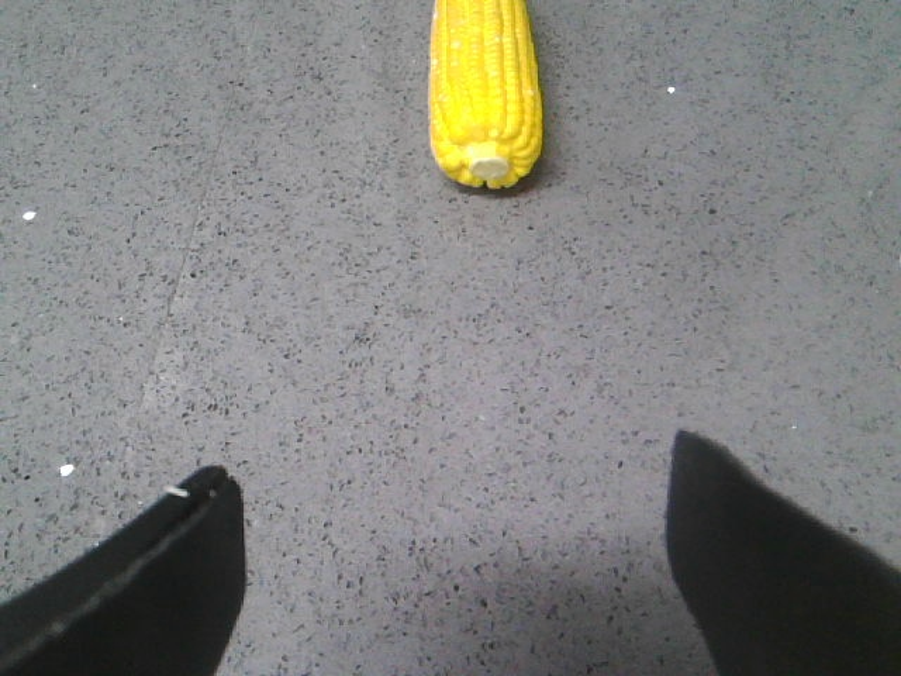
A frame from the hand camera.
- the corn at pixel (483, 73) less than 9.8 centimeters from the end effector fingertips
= No
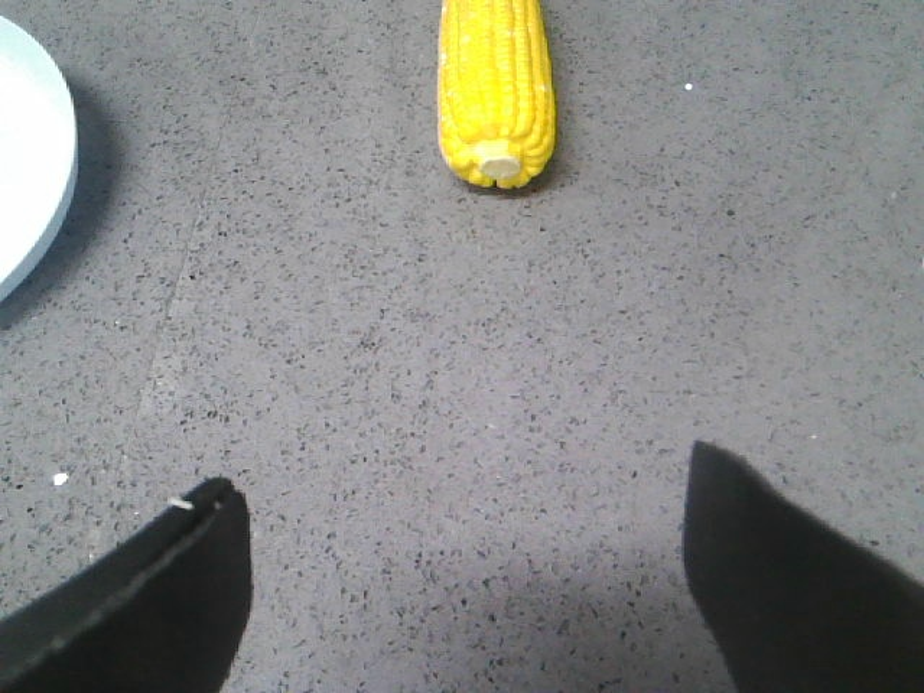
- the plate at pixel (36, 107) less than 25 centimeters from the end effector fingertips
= No
